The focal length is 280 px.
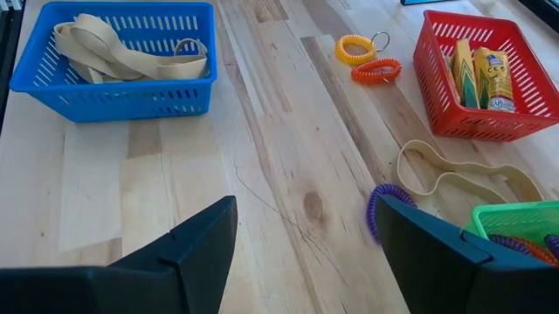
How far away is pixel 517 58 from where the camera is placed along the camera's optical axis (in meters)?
0.32

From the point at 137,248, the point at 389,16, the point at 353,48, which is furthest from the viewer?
the point at 389,16

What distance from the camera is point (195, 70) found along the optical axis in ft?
0.81

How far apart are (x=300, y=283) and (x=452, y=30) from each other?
33.8 centimetres

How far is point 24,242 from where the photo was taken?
209 mm

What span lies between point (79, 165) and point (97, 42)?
0.11 metres

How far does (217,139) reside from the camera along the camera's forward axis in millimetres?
274

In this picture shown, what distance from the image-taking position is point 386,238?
0.316 ft

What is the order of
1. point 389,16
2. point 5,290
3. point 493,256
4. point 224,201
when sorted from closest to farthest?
point 5,290, point 493,256, point 224,201, point 389,16

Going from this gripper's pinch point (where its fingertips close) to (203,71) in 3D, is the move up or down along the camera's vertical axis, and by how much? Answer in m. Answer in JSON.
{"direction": "up", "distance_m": 0.094}

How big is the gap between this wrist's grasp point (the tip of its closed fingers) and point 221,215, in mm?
38

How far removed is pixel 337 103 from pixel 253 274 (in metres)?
0.20

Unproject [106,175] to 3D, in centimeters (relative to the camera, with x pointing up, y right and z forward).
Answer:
(-1.6, -15.4, 24.3)

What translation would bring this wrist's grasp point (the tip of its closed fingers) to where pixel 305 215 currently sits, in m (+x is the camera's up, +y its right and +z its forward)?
(-0.032, 0.007, 0.134)

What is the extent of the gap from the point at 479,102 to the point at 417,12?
0.663 feet

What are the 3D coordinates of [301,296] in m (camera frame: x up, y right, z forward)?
(-0.104, 0.012, 0.210)

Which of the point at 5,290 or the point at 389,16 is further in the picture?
the point at 389,16

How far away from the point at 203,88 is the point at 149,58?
81mm

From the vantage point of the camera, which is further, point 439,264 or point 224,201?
point 224,201

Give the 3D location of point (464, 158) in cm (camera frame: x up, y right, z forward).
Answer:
(-0.2, 18.7, 29.3)

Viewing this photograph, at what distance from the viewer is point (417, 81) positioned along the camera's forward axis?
0.35 m

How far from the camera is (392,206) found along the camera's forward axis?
0.09 m

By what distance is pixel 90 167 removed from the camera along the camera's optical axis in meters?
0.24

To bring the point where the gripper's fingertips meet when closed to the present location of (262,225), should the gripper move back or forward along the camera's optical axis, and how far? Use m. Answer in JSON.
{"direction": "forward", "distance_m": 0.126}

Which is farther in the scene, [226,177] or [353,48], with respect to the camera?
[353,48]

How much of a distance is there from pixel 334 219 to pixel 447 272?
17.8cm

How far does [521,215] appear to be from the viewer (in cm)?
21.5
